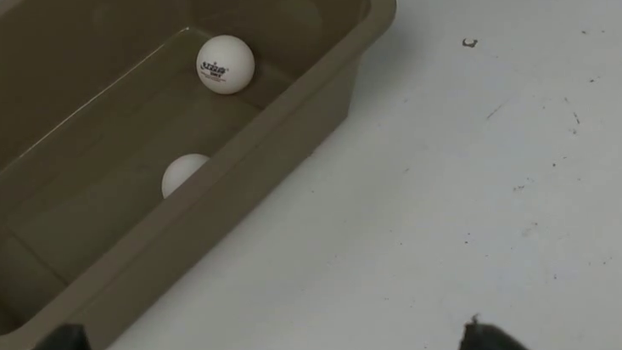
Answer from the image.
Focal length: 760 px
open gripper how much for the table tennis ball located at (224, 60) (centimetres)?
4.0 cm

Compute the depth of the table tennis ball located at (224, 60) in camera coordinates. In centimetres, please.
51.0 cm

